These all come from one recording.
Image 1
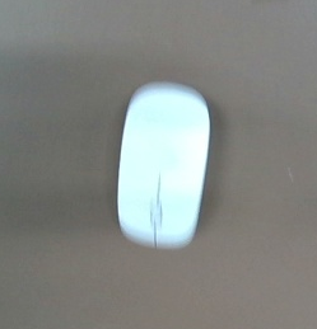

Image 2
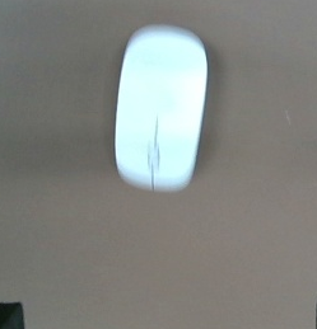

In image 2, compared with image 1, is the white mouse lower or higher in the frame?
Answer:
Higher.
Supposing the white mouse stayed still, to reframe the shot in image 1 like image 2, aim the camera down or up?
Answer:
Down.
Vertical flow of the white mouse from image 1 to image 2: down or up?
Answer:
Up.
